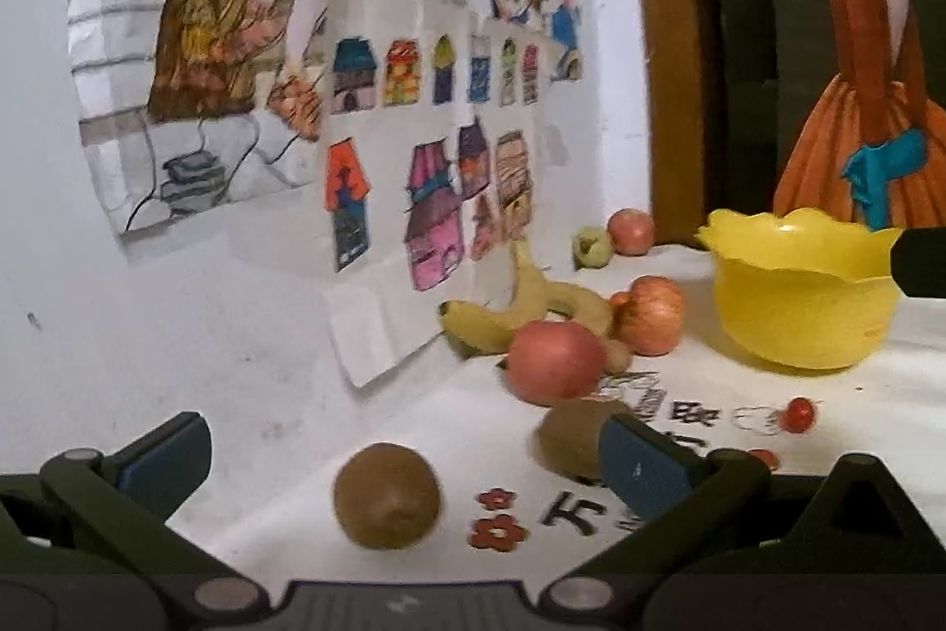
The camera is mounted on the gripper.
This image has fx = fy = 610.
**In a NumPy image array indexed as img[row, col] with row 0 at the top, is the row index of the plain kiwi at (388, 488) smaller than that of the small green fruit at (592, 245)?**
no

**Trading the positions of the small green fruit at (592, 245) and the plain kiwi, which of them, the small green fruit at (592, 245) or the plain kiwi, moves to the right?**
the plain kiwi

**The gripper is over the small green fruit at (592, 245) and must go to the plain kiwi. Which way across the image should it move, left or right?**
left

